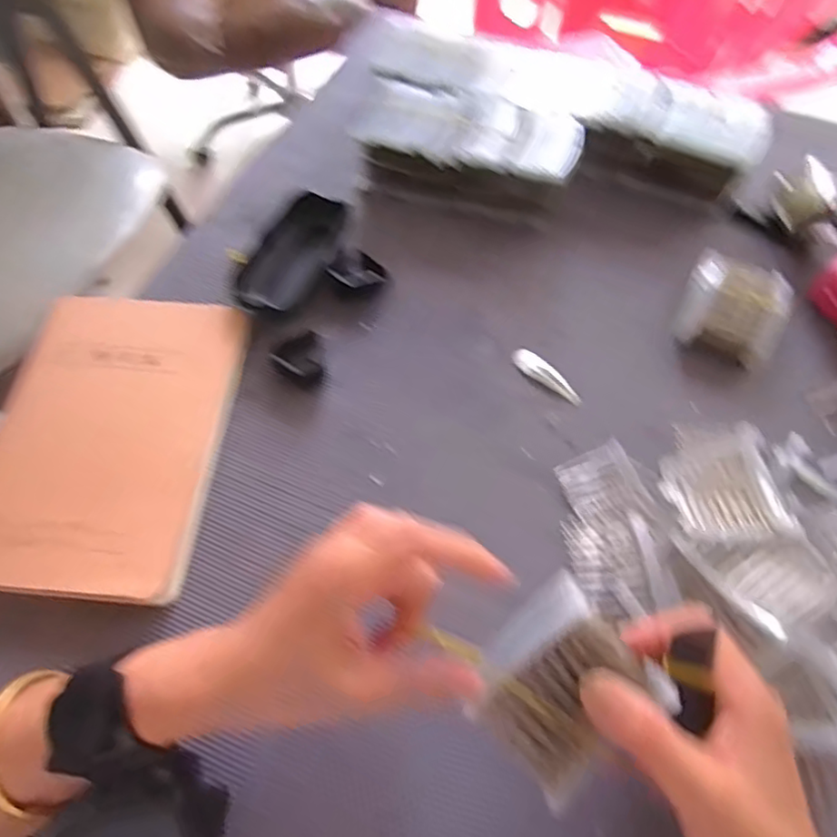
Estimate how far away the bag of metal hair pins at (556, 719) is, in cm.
25.0
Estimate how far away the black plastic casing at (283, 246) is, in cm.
44.4
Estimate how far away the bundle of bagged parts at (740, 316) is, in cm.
41.3
